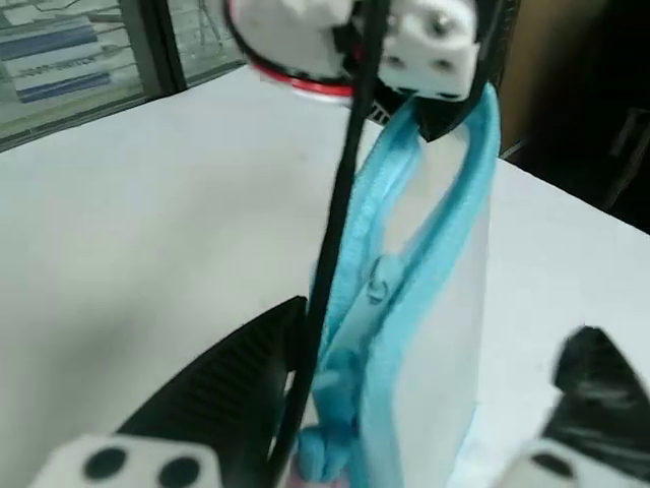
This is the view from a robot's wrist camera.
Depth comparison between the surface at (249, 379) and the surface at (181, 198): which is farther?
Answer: the surface at (181, 198)
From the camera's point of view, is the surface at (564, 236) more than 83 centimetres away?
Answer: no
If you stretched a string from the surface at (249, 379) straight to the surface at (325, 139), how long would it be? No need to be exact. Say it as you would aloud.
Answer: forty-three centimetres
